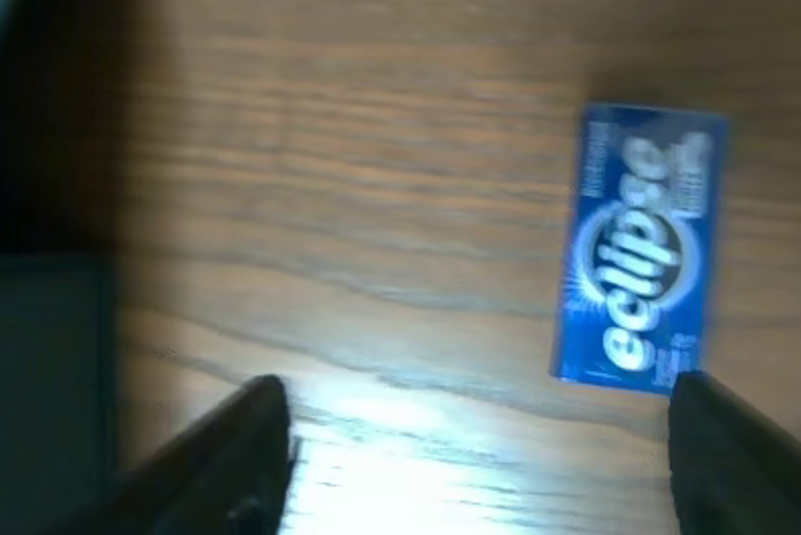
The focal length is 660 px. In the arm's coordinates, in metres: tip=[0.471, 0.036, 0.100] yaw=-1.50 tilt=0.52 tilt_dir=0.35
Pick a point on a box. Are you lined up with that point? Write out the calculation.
Box: pixel (640, 245)
Spot straight below the gripper: (525, 323)
Gap right in the picture ≈ 0.033 m
Gap up in the picture ≈ 0.025 m
Picture right, in the arm's axes = (cos(yaw), sin(yaw)) = (cos(-1.50), sin(-1.50)) = (0.071, -0.997)
Picture up, in the arm's axes = (-sin(yaw), cos(yaw)) = (0.997, 0.071)
Move = gap right × picture right + gap up × picture up = 0.033 × (0.071, -0.997) + 0.025 × (0.997, 0.071) = (0.027, -0.031) m
Target = tip + move = (0.471, 0.036) + (0.027, -0.031) = (0.498, 0.005) m
Distance to move = √(0.027² + (-0.031)²) = 0.041 m
Lined up (within 0.02 m)? 0.041 ≥ 0.02, so no
